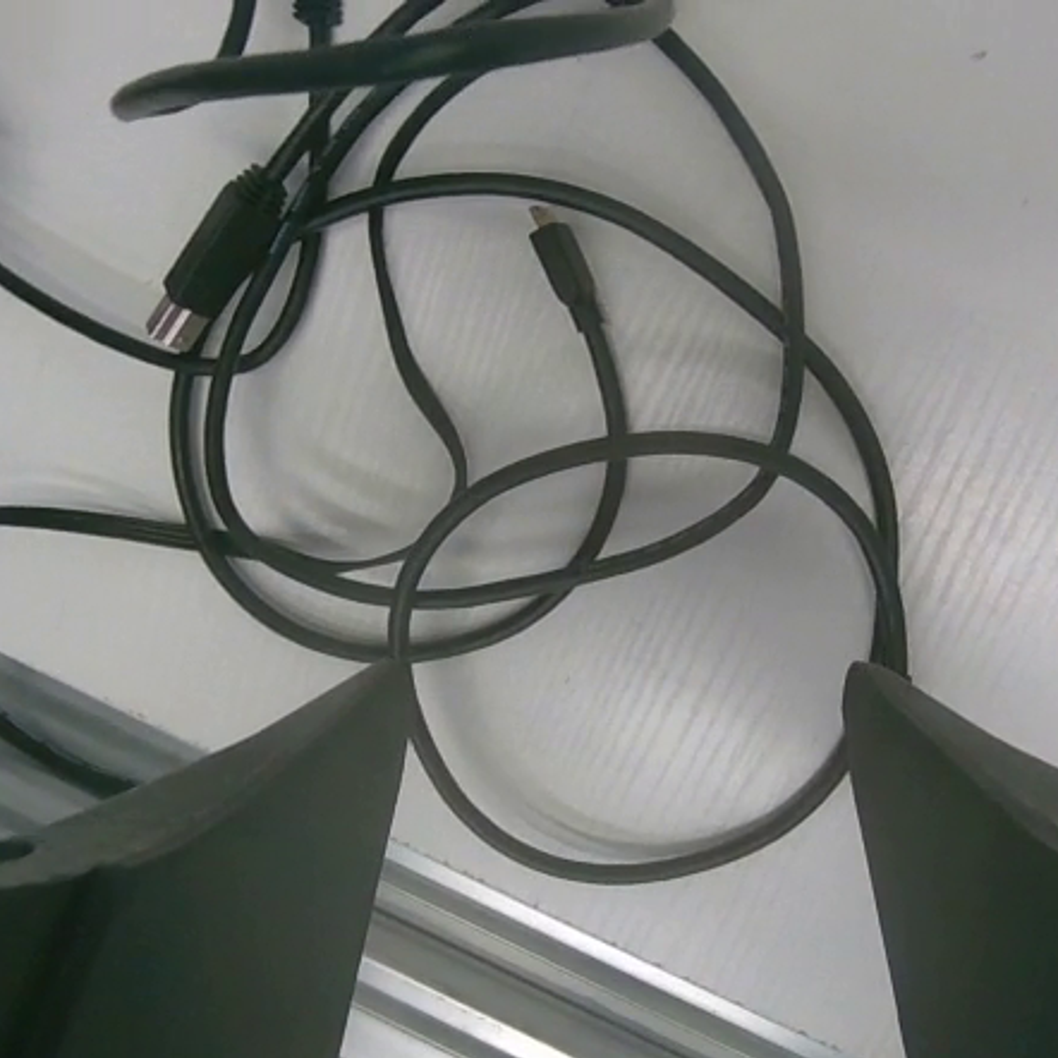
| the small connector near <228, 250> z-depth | 246 mm |
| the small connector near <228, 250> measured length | 55 mm |
